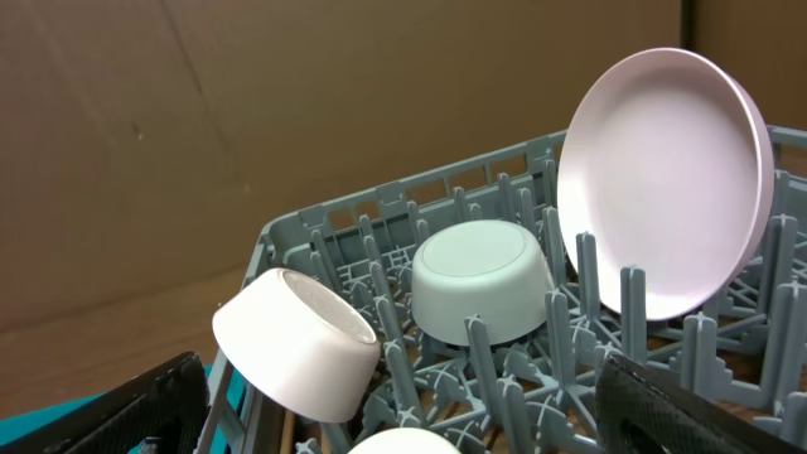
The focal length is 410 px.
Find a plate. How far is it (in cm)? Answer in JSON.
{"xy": [665, 175], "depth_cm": 28.9}
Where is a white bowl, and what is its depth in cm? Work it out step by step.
Position in the image: (481, 270)
Opposite edges: (412, 283), (552, 283)
Apparent size = 552 − 412 = 140 px
Actual size ≈ 10.2 cm
Distance = focal length × actual size ÷ apparent size = 410 × 10.2 ÷ 140 = 29.9 cm
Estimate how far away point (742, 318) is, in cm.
30.2
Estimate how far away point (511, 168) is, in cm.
51.0
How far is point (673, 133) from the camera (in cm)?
28.0
